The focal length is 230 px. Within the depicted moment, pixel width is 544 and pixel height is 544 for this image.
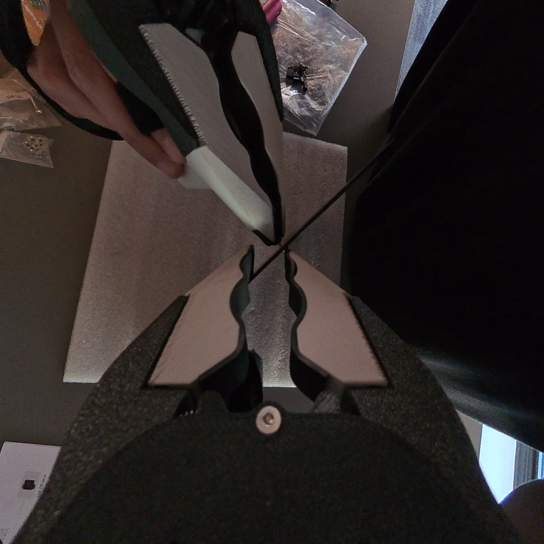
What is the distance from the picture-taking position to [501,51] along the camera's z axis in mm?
131

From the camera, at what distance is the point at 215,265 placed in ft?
0.854

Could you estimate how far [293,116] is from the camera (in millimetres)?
300

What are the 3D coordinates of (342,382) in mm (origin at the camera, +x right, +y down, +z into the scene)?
(20, 31, 63)

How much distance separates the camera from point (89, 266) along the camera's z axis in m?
0.236

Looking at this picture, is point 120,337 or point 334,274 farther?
point 334,274

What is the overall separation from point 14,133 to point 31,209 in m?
0.082

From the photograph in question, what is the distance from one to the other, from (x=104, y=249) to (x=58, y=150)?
118 mm

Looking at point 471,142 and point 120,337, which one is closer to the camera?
point 471,142

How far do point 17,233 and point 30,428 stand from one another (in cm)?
18.8

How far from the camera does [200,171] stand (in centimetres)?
10.9

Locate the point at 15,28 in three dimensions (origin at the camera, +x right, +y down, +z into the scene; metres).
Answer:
(-0.119, -0.113, 0.106)

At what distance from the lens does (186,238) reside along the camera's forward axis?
25.8cm

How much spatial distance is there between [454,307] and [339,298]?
11.8 cm

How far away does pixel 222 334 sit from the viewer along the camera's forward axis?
7.7 centimetres

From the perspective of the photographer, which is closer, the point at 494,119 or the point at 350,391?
the point at 350,391

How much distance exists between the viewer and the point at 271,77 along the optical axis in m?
0.124

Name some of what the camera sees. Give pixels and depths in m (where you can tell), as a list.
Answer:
- white foam sheet (191, 220): 0.261 m
- clear bag (318, 73)
